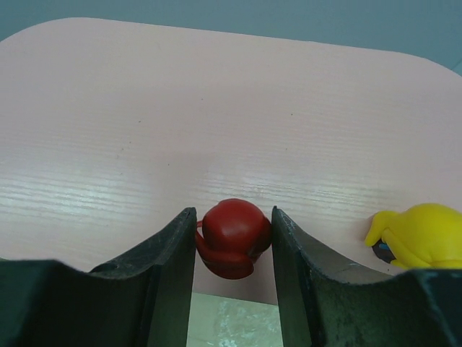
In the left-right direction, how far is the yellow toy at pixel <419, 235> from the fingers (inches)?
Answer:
Looks like 3.4 inches right.
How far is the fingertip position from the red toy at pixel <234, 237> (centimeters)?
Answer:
Distance is 2.4 centimeters.
